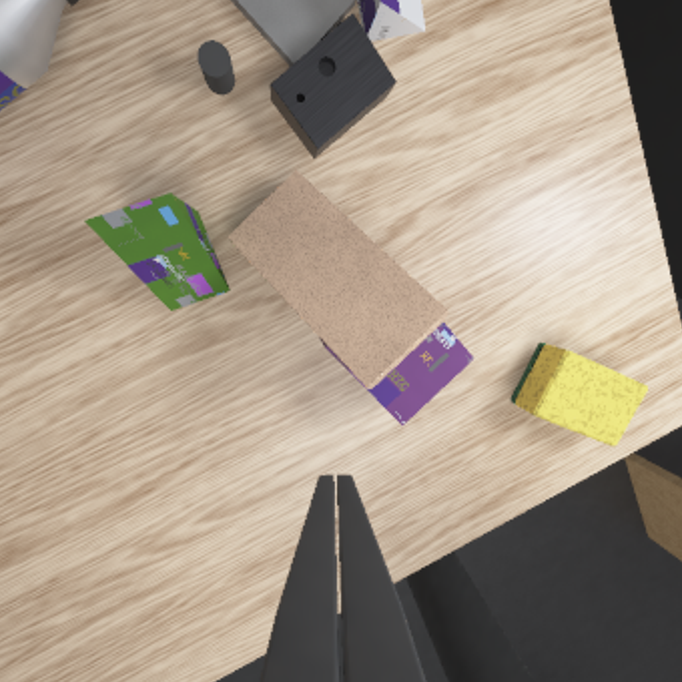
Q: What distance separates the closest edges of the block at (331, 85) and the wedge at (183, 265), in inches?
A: 3.5 inches.
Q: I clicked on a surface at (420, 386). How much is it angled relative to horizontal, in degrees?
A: 0 degrees.
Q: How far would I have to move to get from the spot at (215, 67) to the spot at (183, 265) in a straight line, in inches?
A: 4.8 inches.
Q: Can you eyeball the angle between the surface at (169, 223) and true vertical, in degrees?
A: 40 degrees.
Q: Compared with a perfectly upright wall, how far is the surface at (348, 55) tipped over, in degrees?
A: 90 degrees.
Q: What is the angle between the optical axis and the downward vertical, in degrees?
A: 15 degrees.
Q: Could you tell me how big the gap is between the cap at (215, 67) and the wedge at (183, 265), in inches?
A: 3.0 inches.
